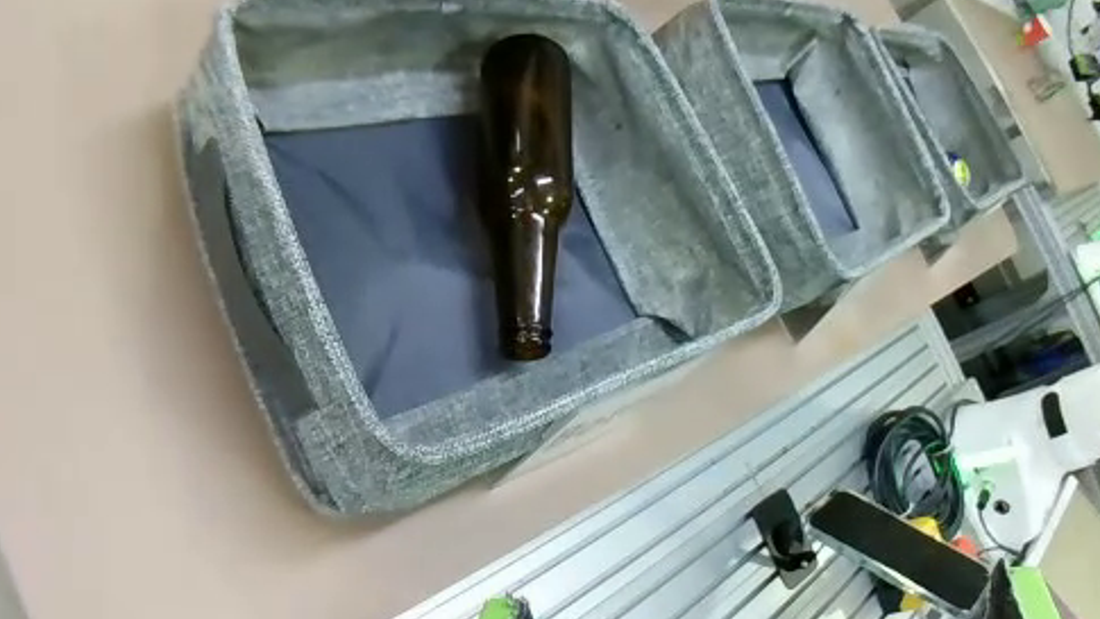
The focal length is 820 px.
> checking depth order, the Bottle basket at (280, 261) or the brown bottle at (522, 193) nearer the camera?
the Bottle basket
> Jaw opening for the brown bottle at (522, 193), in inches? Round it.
roughly 2 in
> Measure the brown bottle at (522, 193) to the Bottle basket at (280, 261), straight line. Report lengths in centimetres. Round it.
roughly 16 cm
